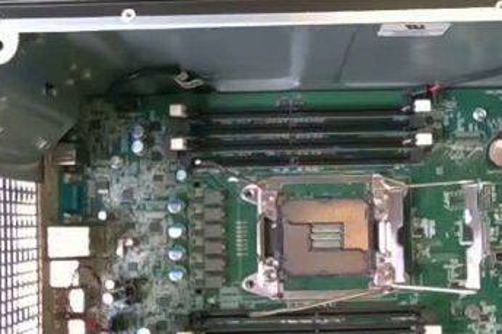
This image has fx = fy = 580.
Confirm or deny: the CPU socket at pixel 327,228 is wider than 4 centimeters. Yes
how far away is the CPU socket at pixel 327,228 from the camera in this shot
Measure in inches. The depth is 14.1 inches.
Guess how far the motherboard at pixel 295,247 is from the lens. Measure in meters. Around 0.356 meters.
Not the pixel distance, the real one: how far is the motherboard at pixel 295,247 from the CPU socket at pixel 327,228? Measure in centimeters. It comes to 2.3 centimeters.
